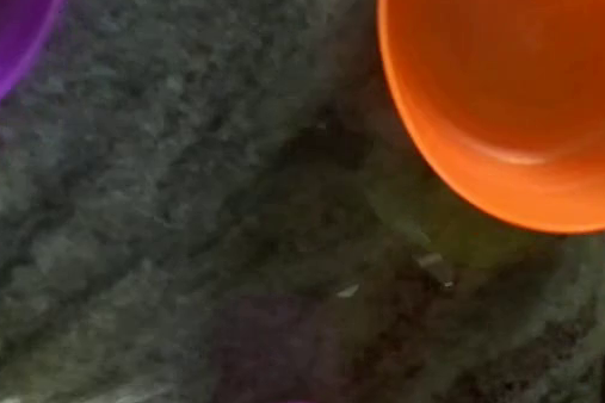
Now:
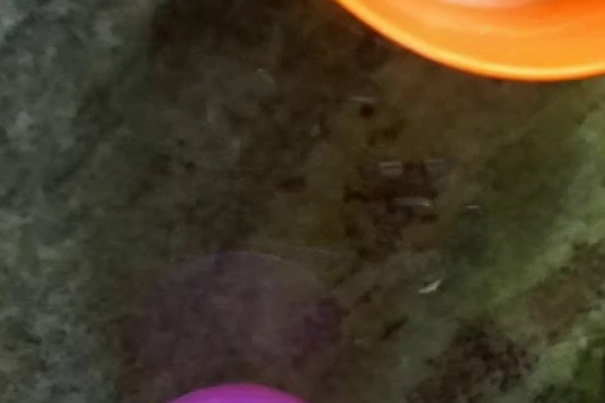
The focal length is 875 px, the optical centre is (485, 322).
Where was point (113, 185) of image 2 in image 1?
[237, 256]
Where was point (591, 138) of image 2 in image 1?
[569, 249]
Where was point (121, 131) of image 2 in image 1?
[249, 220]
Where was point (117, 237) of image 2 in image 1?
[233, 292]
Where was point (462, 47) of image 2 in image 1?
[507, 205]
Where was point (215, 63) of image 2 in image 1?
[322, 180]
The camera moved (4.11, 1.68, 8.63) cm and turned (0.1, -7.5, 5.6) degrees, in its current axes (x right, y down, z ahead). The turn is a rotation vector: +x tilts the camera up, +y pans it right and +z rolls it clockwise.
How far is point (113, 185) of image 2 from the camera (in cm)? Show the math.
Same point in image 1: (237, 256)
Lens distortion: small
Corrected for the turn = (237, 256) rotated by (-0.1, 7.5, -5.6) degrees = (352, 278)
Parallax in x = 352 - 113 = 239 px
Pixels from centre = 352 - 485 = -133 px
Depth = (focal length × move right - pixels from centre × move ahead) / parallax = (875 × 4.11 - (-133) × 8.63) / 239 = (3596.25 - (-1147.79)) / 239 = 4744.04 / 239 = 19.8 cm
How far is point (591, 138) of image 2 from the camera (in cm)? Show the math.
Same point in image 1: (569, 249)
Lens distortion: small
Corrected for the turn = (569, 249) rotated by (-0.1, 7.5, -5.6) degrees = (679, 235)
Parallax in y = 235 - 138 = 97 px
Pixels from centre = 235 - 322 = -87 px
Depth = (focal length × move down - pixels from centre × move ahead) / parallax = (875 × 1.68 - (-87) × 8.63) / 97 = (1470 - (-750.81)) / 97 = 2220.81 / 97 = 22.9 cm
